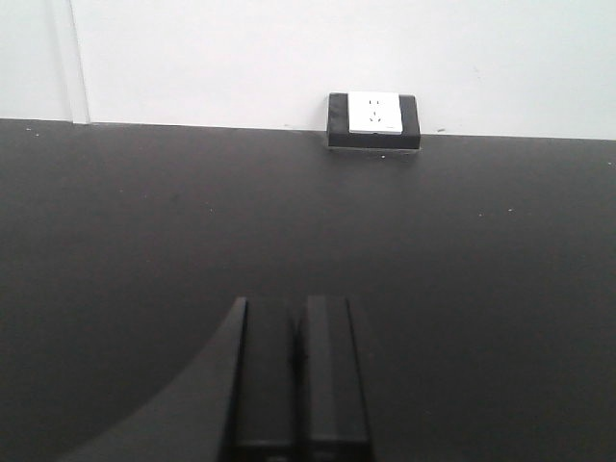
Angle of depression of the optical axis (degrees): 29
